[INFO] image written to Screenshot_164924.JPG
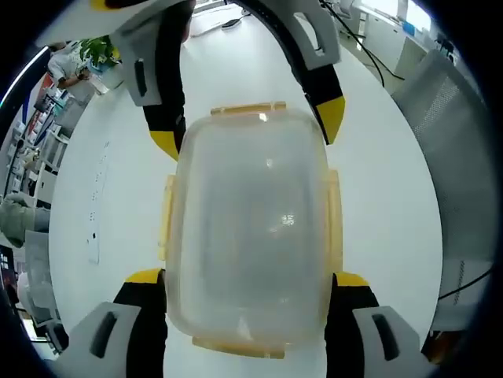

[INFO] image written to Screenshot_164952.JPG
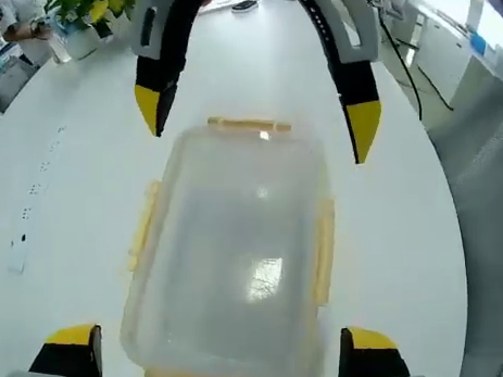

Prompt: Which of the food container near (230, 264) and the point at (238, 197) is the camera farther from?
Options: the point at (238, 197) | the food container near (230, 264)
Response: the point at (238, 197)

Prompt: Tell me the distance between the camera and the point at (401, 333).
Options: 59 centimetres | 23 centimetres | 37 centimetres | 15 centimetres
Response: 15 centimetres

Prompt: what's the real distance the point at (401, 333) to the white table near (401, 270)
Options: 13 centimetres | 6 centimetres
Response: 6 centimetres

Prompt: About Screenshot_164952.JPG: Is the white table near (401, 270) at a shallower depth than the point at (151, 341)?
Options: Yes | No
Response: No

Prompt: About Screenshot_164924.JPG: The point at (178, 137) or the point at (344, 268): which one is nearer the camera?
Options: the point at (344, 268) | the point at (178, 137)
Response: the point at (178, 137)

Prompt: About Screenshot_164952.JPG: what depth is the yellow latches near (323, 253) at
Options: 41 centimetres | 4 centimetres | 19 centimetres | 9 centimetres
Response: 19 centimetres

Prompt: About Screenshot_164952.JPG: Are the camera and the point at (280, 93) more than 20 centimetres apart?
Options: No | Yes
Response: Yes

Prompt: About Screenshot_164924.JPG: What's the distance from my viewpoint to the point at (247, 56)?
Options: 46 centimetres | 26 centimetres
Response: 26 centimetres

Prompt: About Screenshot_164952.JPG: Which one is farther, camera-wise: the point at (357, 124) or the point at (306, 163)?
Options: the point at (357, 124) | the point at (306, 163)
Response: the point at (306, 163)

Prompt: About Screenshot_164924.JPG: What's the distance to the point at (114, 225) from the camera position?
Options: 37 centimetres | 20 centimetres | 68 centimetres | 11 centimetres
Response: 20 centimetres

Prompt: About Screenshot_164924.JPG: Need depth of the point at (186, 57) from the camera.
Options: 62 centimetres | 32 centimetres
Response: 32 centimetres

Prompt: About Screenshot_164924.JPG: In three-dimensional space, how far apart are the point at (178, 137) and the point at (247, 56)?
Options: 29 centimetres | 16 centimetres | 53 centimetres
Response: 29 centimetres

